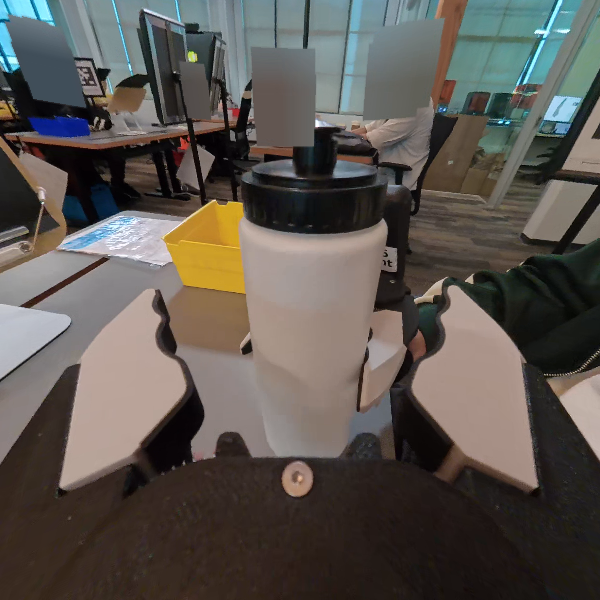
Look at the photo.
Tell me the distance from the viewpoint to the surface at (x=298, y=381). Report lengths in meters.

0.147

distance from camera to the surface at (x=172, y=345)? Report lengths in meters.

0.104

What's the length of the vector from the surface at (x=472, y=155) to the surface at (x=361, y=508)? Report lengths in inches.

189.1

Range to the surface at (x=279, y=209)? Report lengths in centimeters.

10.6

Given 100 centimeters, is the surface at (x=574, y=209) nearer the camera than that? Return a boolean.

False

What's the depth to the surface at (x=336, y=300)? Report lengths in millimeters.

121

